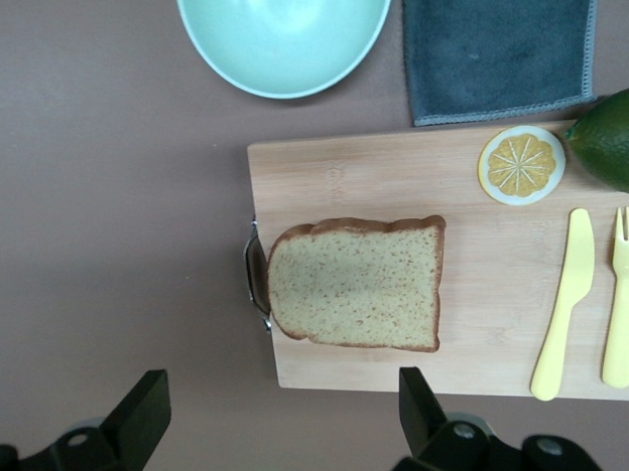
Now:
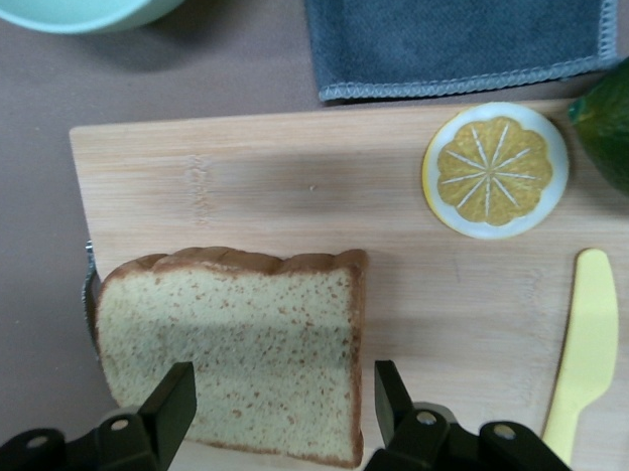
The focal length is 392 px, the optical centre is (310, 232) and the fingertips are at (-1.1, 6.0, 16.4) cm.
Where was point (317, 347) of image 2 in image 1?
[414, 275]
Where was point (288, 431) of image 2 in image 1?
[393, 331]
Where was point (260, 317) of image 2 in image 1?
[379, 259]
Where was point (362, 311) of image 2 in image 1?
[443, 252]
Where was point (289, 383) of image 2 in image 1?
[396, 300]
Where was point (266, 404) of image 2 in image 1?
[380, 314]
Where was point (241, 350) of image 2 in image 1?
[365, 281]
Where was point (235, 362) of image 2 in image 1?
[361, 289]
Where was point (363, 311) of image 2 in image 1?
[443, 252]
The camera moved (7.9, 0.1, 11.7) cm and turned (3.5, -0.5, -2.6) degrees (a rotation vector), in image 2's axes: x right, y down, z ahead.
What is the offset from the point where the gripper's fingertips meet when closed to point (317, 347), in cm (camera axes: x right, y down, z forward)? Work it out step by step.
Same point in image 1: (414, 275)
Lens distortion: small
Corrected for the turn = (414, 275) rotated by (-3.5, 0.5, 2.6) degrees = (416, 304)
Shift in x = 416 - 317 = 99 px
Pixels from centre = 416 - 310 = 106 px
Depth = (focal length * move right - pixels from centre * move ahead) / shift = (392 * 7.9 - 106 * 11.7) / 99 = (3096.8 - 1240.2) / 99 = 1856.6 / 99 = 18.8 cm
Right of the camera = (x - centre x) * depth / focal length = (317 - 310) * 18.8 / 392 = 0.3 cm
Down from the camera = (y - centre y) * depth / focal length = (347 - 232) * 18.8 / 392 = 5.5 cm
Offset = (right, down, depth) - fingertips = (0.3, 5.5, 18.8) - (-1.1, 6.0, 16.4) = (1.4, -0.5, 2.4) cm
If I closed now, would that point be between the fingertips? no
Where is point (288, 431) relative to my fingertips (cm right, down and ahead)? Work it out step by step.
Same point in image 1: (393, 331)
Lens distortion: small
Corrected for the turn = (393, 331) rotated by (-3.5, 0.5, 2.6) degrees = (393, 361)
Shift in x = 393 - 288 = 105 px
Pixels from centre = 393 - 310 = 83 px
Depth = (focal length * move right - pixels from centre * move ahead) / shift = (392 * 7.9 - 83 * 11.7) / 105 = (3096.8 - 971.1) / 105 = 2125.7 / 105 = 20.2 cm
Right of the camera = (x - centre x) * depth / focal length = (288 - 310) * 20.2 / 392 = -1.1 cm
Down from the camera = (y - centre y) * depth / focal length = (431 - 232) * 20.2 / 392 = 10.3 cm
Offset = (right, down, depth) - fingertips = (-1.1, 10.3, 20.2) - (-1.1, 6.0, 16.4) = (0.0, 4.3, 3.8) cm
If I closed now, would that point be between the fingertips? no
